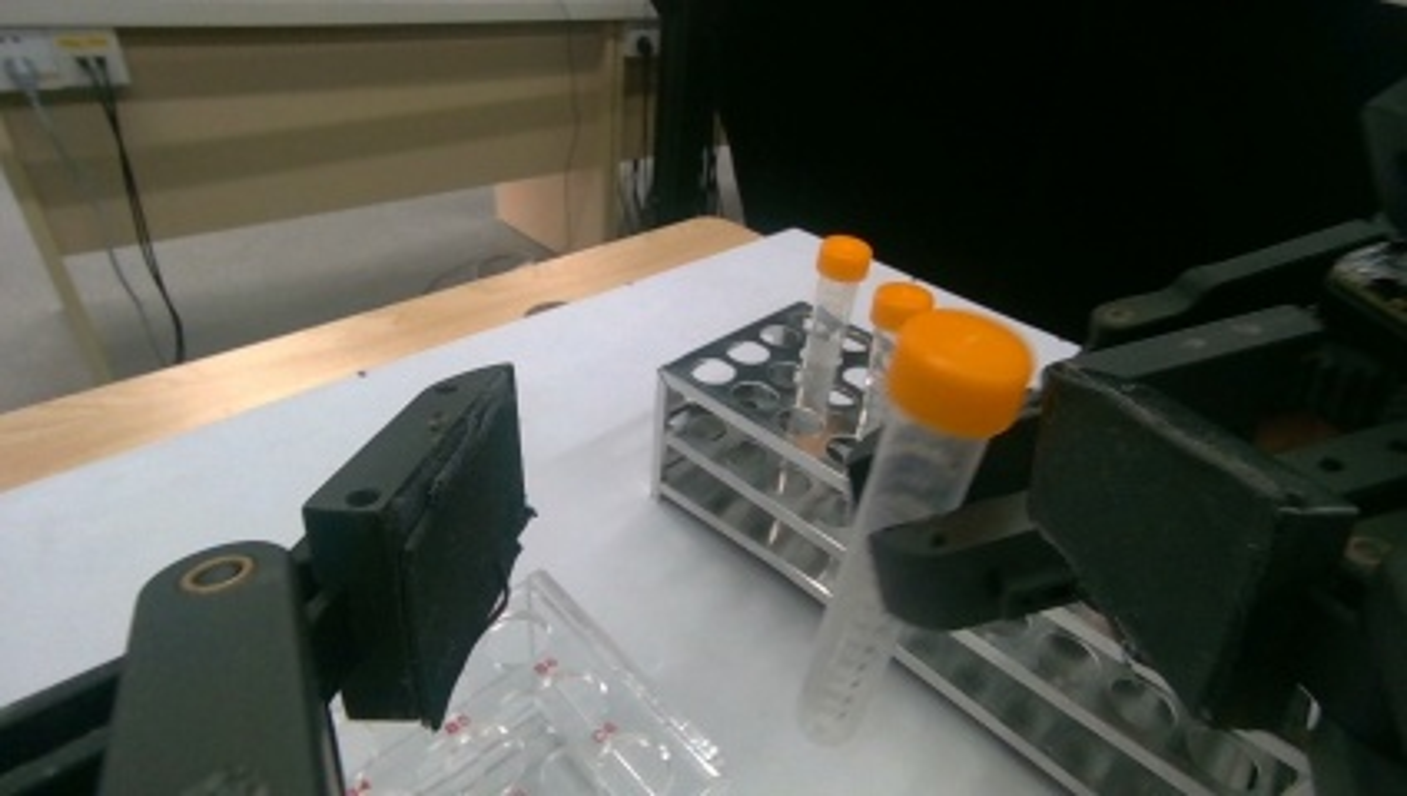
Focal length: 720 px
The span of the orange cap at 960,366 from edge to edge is 2.0 cm.
